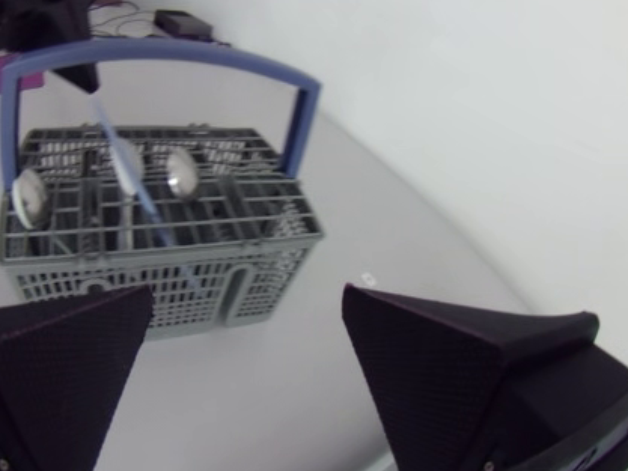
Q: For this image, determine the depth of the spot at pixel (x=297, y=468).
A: Approx. 22.9 centimeters.
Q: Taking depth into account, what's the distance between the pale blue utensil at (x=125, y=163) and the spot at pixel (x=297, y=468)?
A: Approx. 26.0 centimeters.
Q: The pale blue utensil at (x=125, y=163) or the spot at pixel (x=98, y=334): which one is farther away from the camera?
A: The pale blue utensil at (x=125, y=163).
